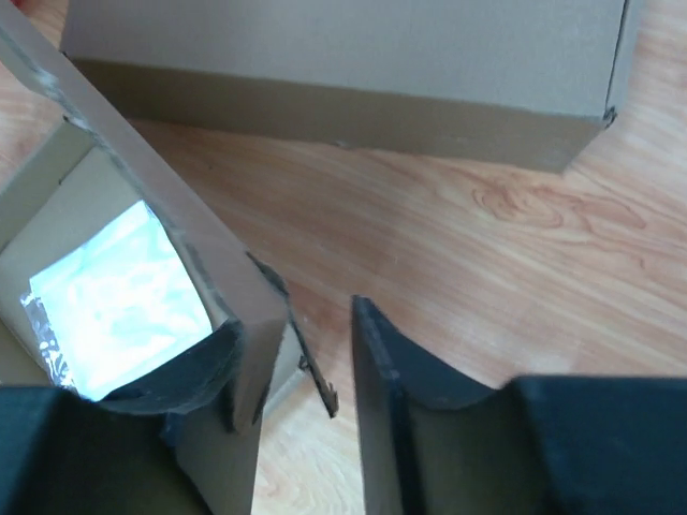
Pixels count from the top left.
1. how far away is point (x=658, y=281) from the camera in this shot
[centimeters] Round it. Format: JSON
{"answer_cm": 23}
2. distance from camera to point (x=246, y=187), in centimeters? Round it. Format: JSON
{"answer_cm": 27}
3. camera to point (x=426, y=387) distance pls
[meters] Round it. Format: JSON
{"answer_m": 0.08}
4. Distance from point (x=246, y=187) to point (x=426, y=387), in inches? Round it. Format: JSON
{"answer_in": 8}
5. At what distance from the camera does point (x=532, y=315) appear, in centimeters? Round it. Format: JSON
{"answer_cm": 24}
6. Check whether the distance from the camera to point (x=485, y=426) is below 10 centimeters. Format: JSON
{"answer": true}
